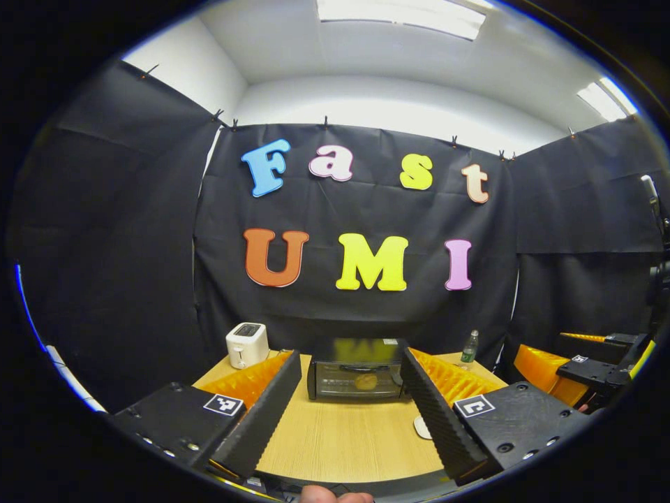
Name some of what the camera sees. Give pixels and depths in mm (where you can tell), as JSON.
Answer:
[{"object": "clear bottle", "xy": [469, 346]}, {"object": "black electric oven", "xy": [356, 378], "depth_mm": 544}, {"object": "wooden table", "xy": [345, 440]}, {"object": "white toaster", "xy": [247, 344], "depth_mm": 688}]

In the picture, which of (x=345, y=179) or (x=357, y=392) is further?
(x=345, y=179)

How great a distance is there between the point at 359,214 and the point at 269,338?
83.7cm

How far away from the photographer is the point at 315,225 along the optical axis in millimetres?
1099

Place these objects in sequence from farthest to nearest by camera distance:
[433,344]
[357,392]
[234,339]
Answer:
[433,344] → [234,339] → [357,392]

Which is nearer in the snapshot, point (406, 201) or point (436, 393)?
point (436, 393)

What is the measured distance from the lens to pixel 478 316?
986 millimetres

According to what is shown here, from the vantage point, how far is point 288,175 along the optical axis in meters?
1.103

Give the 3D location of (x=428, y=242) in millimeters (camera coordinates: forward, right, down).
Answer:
(1051, 466, -52)

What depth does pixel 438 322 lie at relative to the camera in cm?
99.8

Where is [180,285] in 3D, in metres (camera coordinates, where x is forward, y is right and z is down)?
(0.861, -0.738, 0.172)

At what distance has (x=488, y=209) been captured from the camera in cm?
104.7

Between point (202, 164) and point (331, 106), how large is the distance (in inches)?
35.65

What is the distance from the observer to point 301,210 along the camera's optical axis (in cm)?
110.3

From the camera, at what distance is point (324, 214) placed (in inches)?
43.46

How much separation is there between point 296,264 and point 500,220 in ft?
3.909

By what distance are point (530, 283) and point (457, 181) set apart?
2.573ft

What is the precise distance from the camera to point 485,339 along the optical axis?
962mm
